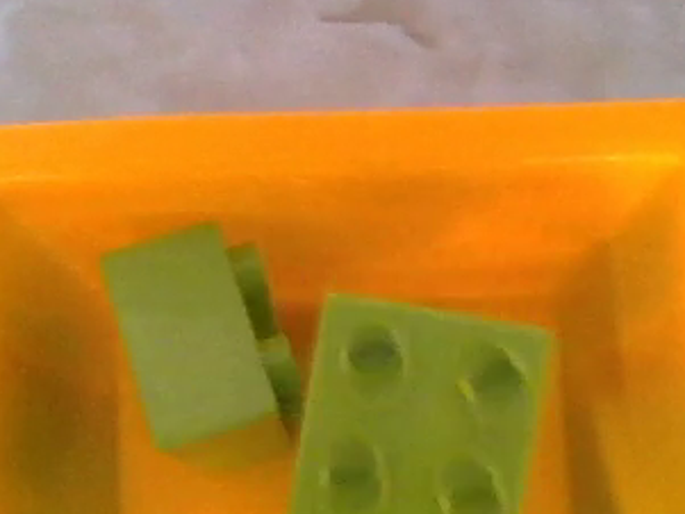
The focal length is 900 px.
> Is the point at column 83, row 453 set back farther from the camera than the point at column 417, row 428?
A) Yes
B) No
A
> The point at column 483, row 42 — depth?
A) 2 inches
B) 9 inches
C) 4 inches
B
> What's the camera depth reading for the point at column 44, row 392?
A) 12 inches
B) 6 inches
B
